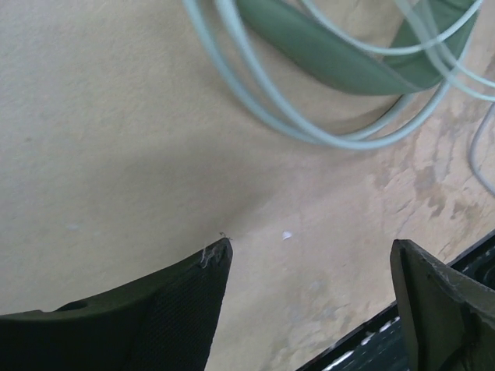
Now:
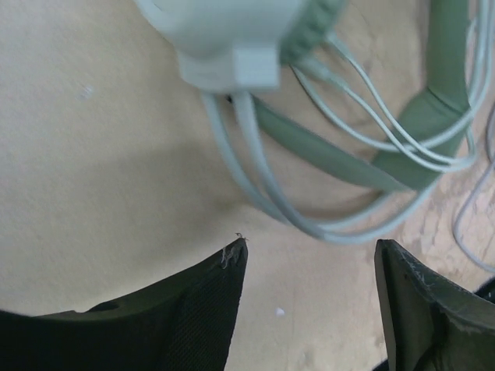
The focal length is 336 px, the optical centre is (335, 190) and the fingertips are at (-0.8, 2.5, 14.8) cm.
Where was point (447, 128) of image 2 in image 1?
[455, 22]
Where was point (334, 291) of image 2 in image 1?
[343, 216]
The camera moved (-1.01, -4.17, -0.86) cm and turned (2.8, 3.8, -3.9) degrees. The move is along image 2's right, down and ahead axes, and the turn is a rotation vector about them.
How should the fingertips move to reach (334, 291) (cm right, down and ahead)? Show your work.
Same point in image 1: (343, 216)
Lens distortion: small
Corrected for the turn = (343, 216) rotated by (-2.8, -3.8, 3.9) degrees = (318, 232)
Parallax in y = 232 − 291 = -59 px
Pixels from centre = 232 − 190 = 42 px
Depth = (focal length × move down − pixels from centre × move ahead) / parallax = (336 × (-4.17) − 42 × (-0.86)) / (-59) = (-1401.12 − (-36.12)) / (-59) = -1365 / (-59) = 23.1 cm
Right of the camera = (x − centre x) × depth / focal length = (334 − 335) × 23.1 / 336 = -0.1 cm
Down from the camera = (y − centre y) × depth / focal length = (291 − 190) × 23.1 / 336 = 6.9 cm
Offset = (right, down, depth) − fingertips = (-0.1, 6.9, 23.1) − (-0.8, 2.5, 14.8) = (0.7, 4.4, 8.3) cm
Is that point where the fingertips would close? no
